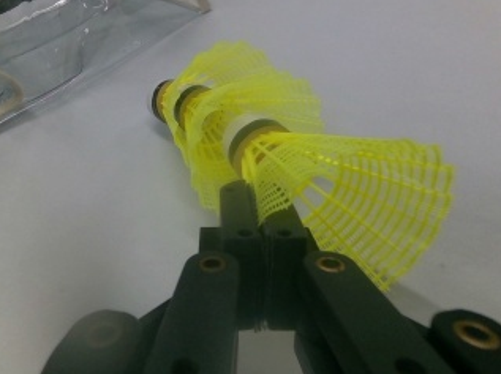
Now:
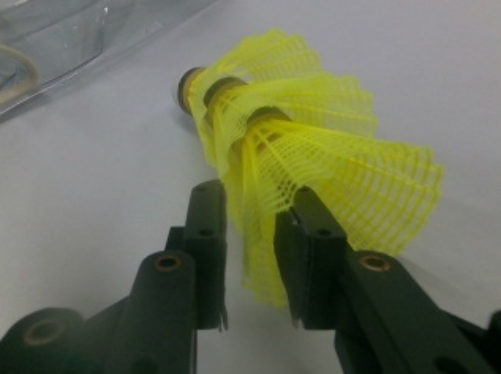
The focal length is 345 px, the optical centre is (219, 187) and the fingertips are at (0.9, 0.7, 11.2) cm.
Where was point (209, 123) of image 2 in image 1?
[183, 130]
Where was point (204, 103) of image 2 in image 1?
[175, 113]
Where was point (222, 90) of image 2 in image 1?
[188, 99]
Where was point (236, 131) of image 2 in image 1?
[196, 135]
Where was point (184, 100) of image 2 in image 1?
[158, 110]
